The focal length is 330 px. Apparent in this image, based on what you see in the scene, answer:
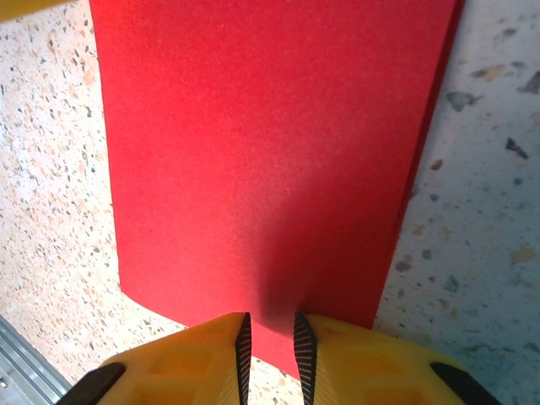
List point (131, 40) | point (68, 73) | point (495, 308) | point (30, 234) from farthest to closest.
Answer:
point (30, 234)
point (68, 73)
point (131, 40)
point (495, 308)

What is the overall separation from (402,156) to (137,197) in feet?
0.283

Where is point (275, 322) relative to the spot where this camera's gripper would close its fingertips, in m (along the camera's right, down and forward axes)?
(0.000, -0.001, 0.003)

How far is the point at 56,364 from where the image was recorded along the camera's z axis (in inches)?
8.75

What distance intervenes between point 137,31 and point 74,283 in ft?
0.423

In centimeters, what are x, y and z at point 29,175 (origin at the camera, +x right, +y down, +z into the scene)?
(-11.1, -1.4, 15.0)

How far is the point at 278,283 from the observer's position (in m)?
0.091

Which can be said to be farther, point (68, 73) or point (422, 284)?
point (68, 73)

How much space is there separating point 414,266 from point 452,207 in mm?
15

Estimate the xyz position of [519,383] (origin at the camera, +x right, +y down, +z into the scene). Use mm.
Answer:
(50, 36, 66)

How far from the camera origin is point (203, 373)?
0.061 metres

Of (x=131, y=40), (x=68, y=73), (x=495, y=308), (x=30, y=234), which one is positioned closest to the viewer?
(x=495, y=308)

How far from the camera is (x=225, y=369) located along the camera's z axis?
62 mm

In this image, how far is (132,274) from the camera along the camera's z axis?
130 millimetres

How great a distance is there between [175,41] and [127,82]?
0.91 inches

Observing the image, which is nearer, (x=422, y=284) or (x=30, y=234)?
(x=422, y=284)

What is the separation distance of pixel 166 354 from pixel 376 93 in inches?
2.65

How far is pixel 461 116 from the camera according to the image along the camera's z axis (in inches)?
2.23

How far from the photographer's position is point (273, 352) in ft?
0.333

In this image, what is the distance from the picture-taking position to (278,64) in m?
0.070

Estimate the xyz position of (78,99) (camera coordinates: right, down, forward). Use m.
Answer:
(-0.066, -0.036, 0.112)

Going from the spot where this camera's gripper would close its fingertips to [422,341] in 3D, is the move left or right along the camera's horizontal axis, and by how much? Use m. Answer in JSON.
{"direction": "right", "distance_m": 0.033}

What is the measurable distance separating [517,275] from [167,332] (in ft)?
0.390

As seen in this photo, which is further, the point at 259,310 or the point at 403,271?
the point at 259,310

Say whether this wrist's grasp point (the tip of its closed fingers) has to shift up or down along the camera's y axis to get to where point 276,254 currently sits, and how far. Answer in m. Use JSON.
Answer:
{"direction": "up", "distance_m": 0.022}

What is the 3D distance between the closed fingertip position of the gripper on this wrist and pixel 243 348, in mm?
13

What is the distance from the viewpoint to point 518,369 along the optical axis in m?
0.066
